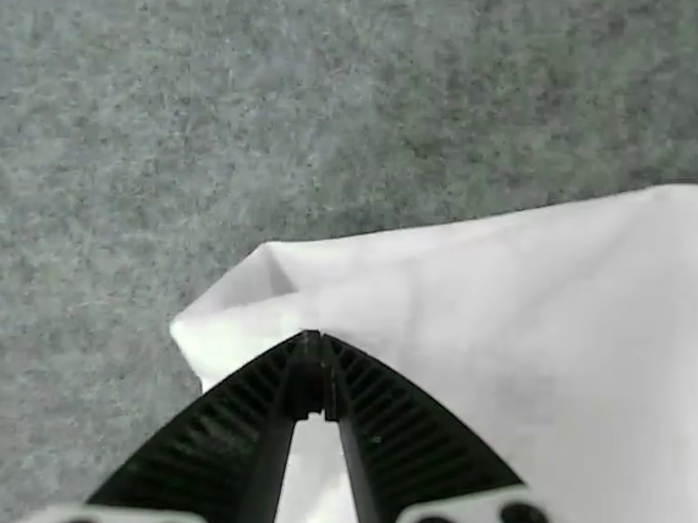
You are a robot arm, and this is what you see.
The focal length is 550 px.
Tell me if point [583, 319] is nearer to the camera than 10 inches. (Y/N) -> Y
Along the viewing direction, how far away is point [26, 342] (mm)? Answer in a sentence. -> The estimated depth of point [26, 342] from the camera is 167 millimetres.
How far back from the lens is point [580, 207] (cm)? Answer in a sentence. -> The depth of point [580, 207] is 15.8 centimetres.
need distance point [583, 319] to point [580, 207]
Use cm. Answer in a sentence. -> As the crow flies, point [583, 319] to point [580, 207] is 3.3 centimetres.
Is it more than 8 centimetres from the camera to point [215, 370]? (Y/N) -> Y
